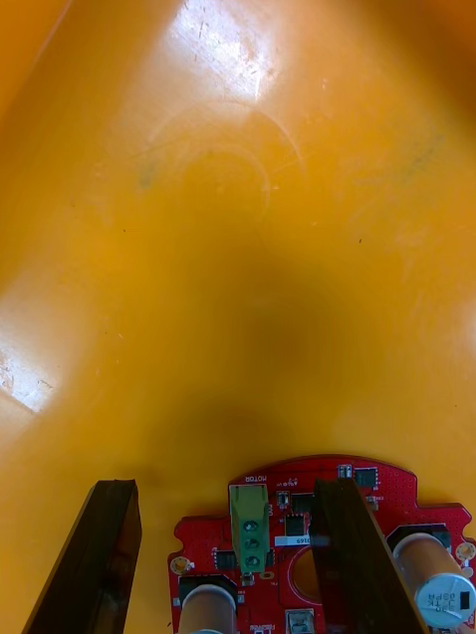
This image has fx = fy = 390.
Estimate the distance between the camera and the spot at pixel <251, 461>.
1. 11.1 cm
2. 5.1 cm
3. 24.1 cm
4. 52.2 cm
1.

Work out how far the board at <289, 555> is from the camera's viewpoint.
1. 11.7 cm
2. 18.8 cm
1.

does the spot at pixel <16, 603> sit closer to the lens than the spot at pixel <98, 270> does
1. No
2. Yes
1.

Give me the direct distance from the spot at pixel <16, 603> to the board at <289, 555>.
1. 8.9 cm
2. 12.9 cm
1.

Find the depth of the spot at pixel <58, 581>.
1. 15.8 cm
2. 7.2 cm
2.

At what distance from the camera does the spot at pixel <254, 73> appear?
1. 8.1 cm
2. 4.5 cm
1.

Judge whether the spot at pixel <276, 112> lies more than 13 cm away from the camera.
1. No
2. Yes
1.

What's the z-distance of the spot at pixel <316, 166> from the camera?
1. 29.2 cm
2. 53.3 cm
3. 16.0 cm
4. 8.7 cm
4.

